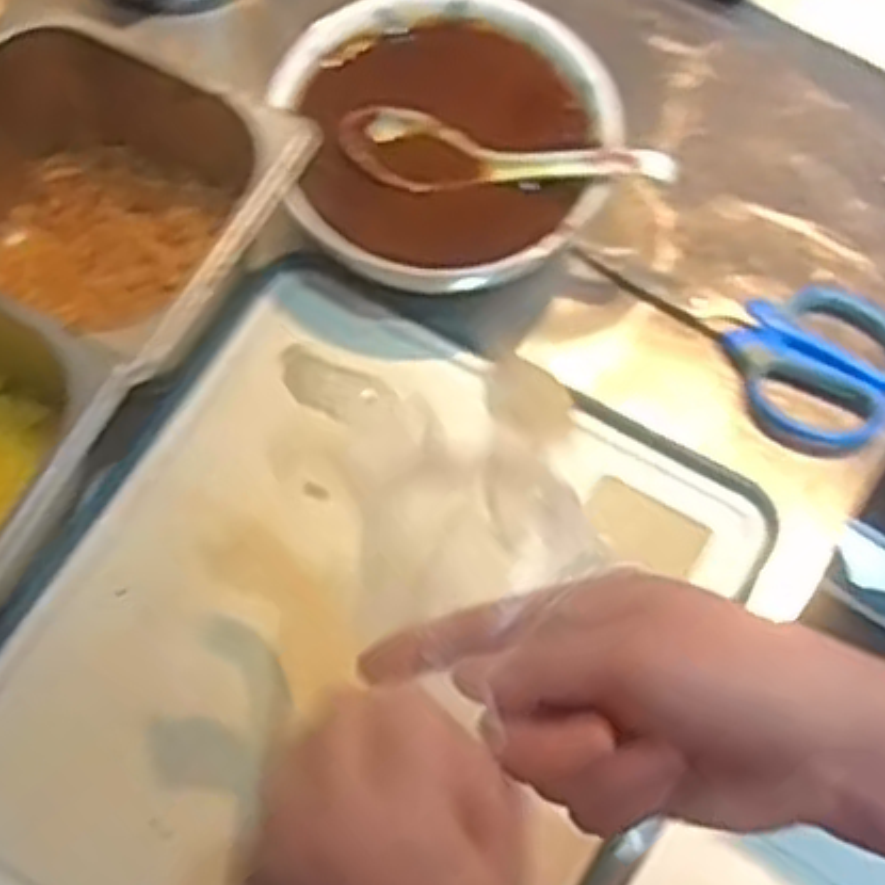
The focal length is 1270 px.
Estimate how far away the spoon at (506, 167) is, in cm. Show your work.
Opposite edges: (339, 125), (675, 182)
Physical span across the line of sight ≈ 17.5 cm
Apparent span = √((675 − 339)² + (182 − 125)²) = 341 px
Depth = focal length × physical span / apparent span = 1270 × 17.5 / 341 = 65.2 cm
